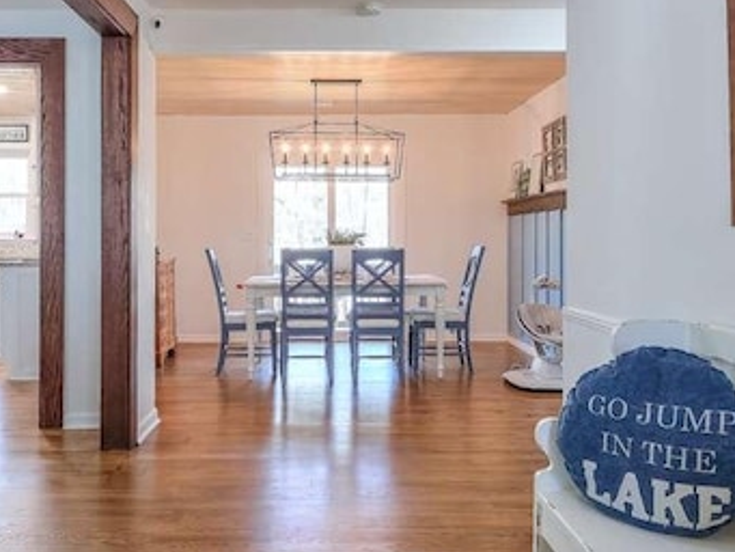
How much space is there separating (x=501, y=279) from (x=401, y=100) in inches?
83.2

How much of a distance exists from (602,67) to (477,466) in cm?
181

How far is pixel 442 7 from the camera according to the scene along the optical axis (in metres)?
3.73

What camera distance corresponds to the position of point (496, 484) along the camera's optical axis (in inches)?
115

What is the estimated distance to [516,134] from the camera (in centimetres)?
654

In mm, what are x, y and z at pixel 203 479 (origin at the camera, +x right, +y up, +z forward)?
(-703, -864, 2926)

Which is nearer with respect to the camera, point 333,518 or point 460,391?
point 333,518

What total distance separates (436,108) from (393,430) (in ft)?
12.3

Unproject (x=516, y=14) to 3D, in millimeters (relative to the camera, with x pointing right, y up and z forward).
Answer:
(831, 1478, 3811)

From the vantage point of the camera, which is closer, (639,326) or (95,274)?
(639,326)

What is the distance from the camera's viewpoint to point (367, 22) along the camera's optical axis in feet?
12.3

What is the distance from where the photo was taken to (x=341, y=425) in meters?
3.77

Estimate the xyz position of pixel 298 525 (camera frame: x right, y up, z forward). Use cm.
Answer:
(-25, -89, 249)

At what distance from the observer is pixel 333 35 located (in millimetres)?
3744

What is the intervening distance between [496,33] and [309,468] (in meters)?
2.55

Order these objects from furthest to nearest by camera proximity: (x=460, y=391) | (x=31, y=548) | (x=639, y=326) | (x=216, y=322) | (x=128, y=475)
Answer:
(x=216, y=322) > (x=460, y=391) > (x=128, y=475) > (x=31, y=548) > (x=639, y=326)

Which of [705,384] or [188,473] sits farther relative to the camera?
[188,473]

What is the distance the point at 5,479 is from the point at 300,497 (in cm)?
130

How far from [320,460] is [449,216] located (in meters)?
4.18

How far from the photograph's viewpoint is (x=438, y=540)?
7.79ft

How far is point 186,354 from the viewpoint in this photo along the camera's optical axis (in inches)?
238

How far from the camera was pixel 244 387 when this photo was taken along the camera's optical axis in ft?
15.4

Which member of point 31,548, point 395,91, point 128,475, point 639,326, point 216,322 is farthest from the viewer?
point 216,322
